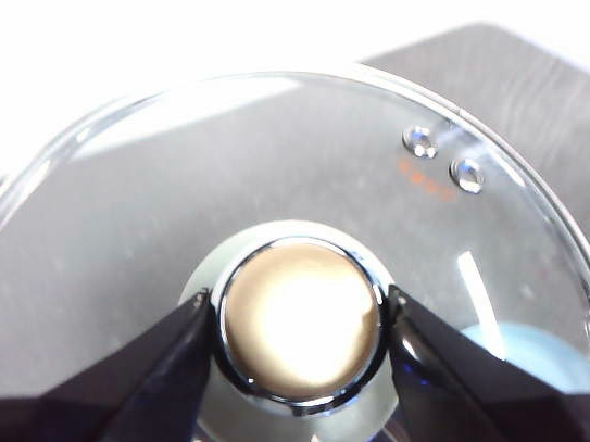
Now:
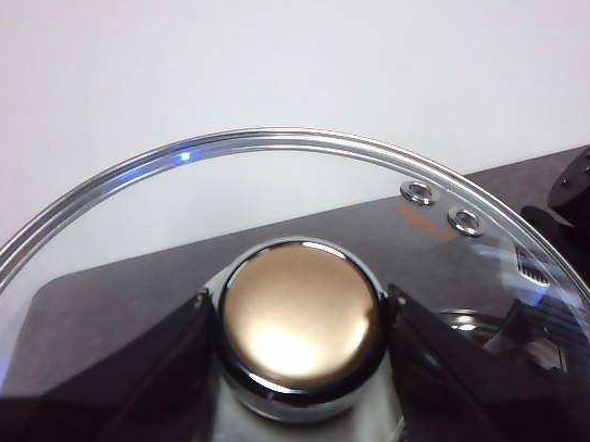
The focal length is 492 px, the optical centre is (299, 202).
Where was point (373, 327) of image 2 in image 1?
moved
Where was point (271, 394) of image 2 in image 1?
moved
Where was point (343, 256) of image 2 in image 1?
moved
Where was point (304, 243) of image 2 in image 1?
moved
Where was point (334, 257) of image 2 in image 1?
moved
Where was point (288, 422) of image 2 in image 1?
moved
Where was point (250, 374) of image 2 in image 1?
moved
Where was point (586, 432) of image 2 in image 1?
on the gripper
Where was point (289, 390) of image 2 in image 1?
moved
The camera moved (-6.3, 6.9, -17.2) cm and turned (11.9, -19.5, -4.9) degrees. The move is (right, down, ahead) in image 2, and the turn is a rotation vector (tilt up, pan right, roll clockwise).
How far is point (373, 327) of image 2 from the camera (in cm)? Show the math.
Same point in image 1: it moved, so can't triangulate
Depth by eye ≈ 11.2 cm
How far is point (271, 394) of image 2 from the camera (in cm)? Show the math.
Same point in image 1: it moved, so can't triangulate
Depth by eye ≈ 10.3 cm
